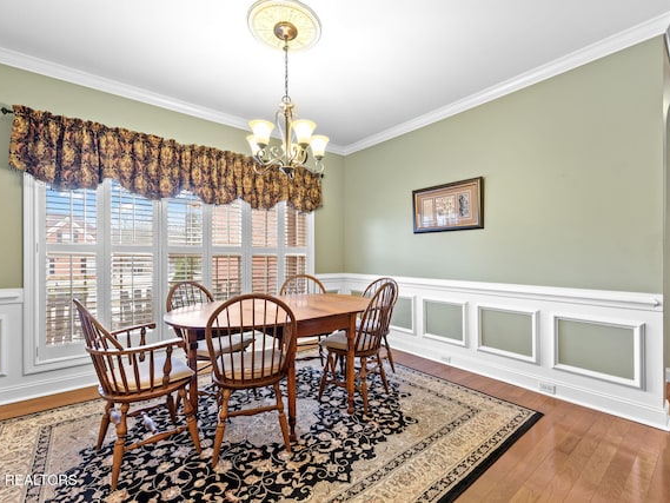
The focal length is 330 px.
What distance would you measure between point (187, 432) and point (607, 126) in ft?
12.1

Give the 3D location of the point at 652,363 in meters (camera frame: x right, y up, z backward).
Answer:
(2.21, -0.78, -2.22)

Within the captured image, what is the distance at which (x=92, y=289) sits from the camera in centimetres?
307

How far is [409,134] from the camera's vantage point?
3.98 meters

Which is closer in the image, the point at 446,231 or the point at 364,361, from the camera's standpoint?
the point at 364,361

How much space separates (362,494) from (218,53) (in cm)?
311

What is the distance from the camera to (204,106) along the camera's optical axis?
362cm

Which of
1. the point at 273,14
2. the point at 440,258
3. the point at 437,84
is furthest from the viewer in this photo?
the point at 440,258

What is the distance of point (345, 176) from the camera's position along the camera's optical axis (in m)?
4.92

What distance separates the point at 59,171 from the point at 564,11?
3.97 meters

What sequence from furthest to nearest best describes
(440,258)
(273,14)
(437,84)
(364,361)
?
(440,258), (437,84), (364,361), (273,14)

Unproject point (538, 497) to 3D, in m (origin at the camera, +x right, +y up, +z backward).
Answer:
(1.00, -1.20, -1.58)

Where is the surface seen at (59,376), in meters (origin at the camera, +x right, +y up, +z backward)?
(-2.36, -1.07, -2.94)

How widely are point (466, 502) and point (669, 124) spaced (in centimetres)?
316

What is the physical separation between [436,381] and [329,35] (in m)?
2.96

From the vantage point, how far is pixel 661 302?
2168 mm

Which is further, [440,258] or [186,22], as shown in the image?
[440,258]

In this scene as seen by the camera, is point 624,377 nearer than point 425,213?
Yes

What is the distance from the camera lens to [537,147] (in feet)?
9.22

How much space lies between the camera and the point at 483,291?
3.19 m

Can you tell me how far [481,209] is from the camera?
322 cm

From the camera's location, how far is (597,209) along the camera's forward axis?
2.46 metres

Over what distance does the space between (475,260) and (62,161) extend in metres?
3.80
